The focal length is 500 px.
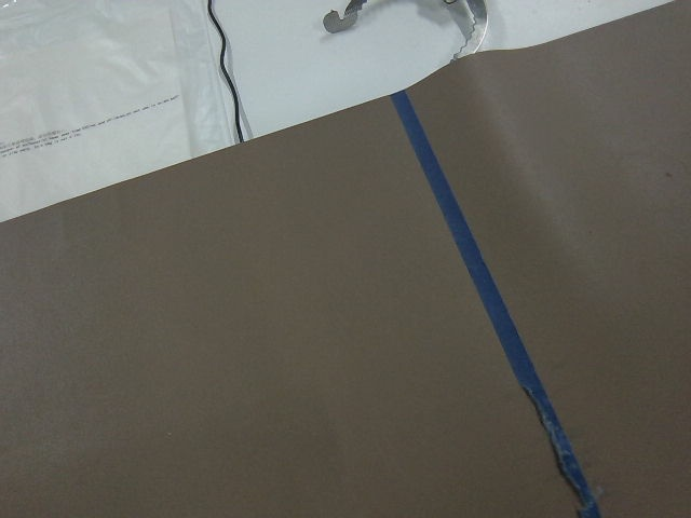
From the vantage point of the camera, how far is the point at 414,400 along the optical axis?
0.25 m

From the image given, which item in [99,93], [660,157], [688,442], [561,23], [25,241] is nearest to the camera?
[688,442]

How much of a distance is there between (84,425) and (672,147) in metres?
0.36

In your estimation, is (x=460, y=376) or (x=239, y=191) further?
(x=239, y=191)

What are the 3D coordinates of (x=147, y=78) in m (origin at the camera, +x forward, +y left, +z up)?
(0.503, 0.199, 0.184)

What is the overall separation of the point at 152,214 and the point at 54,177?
0.22m

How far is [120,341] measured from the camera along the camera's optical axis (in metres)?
0.29

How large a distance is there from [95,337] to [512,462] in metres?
0.23

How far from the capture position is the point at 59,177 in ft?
1.54

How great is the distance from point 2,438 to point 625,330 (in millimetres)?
334

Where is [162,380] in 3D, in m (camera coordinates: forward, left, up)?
(0.274, 0.100, -0.065)

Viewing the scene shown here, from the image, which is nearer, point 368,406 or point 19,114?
point 368,406

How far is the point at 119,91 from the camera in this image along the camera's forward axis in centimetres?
50.2

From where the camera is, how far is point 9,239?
1.068 ft

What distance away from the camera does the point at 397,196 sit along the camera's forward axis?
0.30 metres

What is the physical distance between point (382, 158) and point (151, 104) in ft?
0.96

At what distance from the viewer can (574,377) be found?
246mm

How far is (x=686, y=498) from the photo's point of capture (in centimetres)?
22.0

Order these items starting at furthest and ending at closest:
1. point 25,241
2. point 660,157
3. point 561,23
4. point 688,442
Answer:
point 561,23 > point 25,241 > point 660,157 > point 688,442

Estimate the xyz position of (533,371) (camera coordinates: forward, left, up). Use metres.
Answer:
(0.249, -0.093, -0.055)

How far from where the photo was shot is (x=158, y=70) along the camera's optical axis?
0.50 meters

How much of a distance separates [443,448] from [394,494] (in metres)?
0.03

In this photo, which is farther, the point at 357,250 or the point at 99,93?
the point at 99,93
